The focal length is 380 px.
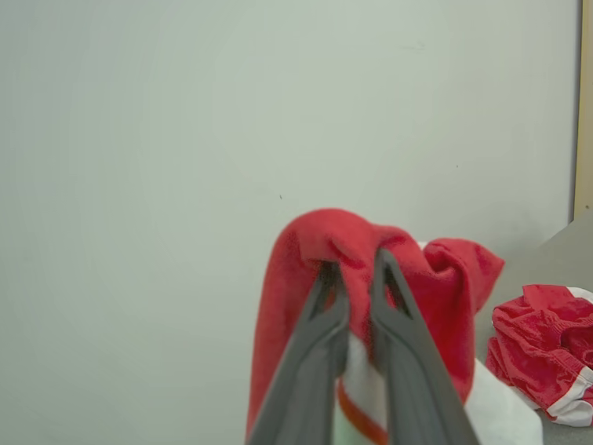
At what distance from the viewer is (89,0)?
1.658ft

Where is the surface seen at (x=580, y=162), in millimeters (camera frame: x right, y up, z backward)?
(1048, 224, -1276)

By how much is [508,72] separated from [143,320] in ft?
3.756

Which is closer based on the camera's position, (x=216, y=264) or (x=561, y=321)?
(x=561, y=321)

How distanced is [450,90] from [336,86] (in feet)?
1.239

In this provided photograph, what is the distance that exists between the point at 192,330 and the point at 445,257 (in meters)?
0.581

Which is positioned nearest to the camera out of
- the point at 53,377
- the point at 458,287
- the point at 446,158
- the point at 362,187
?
the point at 458,287

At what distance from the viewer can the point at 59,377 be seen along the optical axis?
53.6cm

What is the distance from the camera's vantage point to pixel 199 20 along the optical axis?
58.0cm

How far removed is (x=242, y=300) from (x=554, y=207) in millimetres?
1352

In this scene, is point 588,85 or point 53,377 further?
point 588,85

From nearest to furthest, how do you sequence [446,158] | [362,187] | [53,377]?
[53,377] < [362,187] < [446,158]

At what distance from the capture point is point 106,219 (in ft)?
1.794

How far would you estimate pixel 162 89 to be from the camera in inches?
22.30

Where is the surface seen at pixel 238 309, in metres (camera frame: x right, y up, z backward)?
(-0.098, -0.151, -0.674)

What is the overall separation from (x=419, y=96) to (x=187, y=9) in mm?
529

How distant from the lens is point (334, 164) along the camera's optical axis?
0.751 m

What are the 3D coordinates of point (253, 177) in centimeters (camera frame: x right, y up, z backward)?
(-6.9, 7.5, -66.0)

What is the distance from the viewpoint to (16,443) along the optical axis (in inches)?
20.30

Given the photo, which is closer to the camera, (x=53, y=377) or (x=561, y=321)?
(x=561, y=321)

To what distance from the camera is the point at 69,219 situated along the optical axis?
524 millimetres

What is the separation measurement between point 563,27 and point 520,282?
111.2cm

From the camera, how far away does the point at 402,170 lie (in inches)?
34.04
